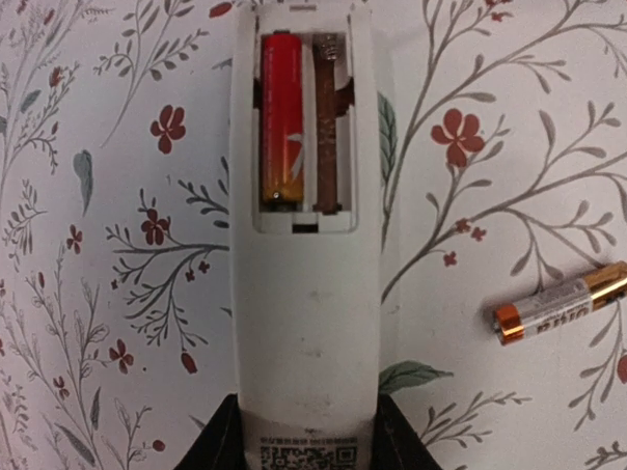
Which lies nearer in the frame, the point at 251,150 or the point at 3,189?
the point at 251,150

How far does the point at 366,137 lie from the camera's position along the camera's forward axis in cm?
8.0

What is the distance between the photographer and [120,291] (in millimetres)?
123

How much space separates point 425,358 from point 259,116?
7.9 cm

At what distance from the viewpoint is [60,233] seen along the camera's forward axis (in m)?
0.134

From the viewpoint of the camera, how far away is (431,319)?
93mm

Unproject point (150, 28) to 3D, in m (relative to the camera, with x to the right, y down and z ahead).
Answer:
(-0.066, -0.084, 0.117)

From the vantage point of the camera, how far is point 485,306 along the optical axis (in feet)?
0.292

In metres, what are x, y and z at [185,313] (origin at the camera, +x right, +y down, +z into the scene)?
(-0.044, 0.027, 0.115)

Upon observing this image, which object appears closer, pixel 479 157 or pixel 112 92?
pixel 479 157

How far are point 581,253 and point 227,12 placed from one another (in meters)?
0.139

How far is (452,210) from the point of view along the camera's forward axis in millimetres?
91

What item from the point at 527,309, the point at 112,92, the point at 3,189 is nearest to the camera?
the point at 527,309

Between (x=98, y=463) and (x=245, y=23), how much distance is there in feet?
0.689

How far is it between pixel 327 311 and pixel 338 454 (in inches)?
1.28

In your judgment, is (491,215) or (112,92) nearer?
(491,215)

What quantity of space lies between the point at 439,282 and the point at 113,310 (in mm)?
121

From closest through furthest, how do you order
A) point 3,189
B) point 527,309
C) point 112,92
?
point 527,309 < point 112,92 < point 3,189

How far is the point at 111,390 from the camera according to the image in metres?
0.129

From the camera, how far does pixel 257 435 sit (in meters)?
0.081

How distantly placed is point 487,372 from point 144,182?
0.425ft

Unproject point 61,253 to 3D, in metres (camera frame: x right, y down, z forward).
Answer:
(-0.115, 0.009, 0.134)

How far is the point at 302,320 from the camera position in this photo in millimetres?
80
